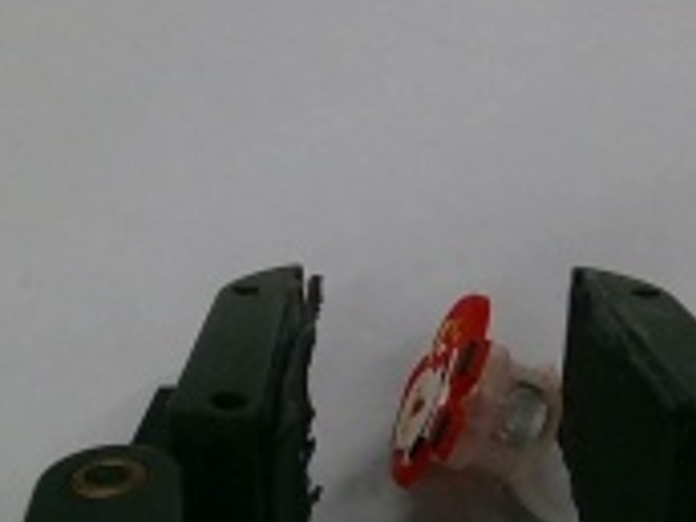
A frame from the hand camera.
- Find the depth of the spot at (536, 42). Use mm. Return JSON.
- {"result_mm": 152}
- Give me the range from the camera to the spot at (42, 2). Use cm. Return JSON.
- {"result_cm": 17.1}
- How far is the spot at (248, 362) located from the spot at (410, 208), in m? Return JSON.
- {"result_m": 0.061}
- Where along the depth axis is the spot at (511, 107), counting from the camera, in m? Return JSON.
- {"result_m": 0.146}
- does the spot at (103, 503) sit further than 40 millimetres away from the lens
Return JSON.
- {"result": true}
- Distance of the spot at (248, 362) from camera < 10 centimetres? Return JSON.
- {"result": true}
